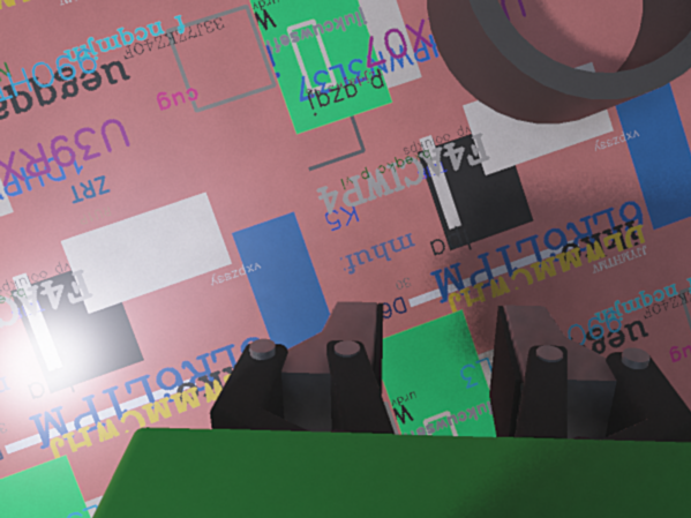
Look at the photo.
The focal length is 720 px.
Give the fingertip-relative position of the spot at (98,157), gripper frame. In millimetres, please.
Relative to the jaws and in their own frame, the spot at (98,157) is 114 millimetres to the left, 4 millimetres up and 112 millimetres forward.

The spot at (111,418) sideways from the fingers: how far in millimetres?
Centering the tool tip on the spot at (111,418) calls for a sideways translation of 110 millimetres to the left.

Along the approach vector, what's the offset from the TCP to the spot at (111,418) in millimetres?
The spot at (111,418) lies ahead of the gripper tips, along the gripper axis, by 73 millimetres.

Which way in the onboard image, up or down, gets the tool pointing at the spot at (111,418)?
The gripper, to aim squarely at the spot at (111,418), must move in the image down.

